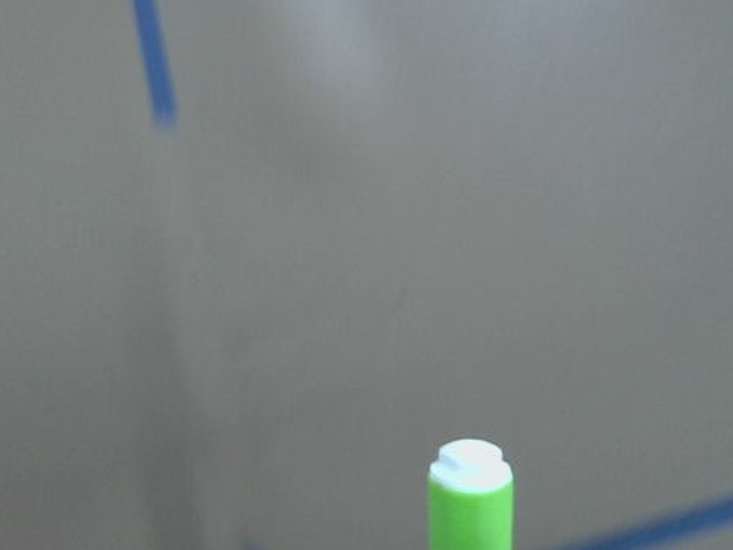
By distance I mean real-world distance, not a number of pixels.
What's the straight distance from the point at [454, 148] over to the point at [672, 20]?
About 11.8cm, straight-line.

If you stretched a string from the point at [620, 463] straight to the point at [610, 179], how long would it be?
Looks like 11.8cm.

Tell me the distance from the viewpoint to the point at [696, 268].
That's 30.7cm.

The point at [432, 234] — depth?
Depth: 31.3cm.

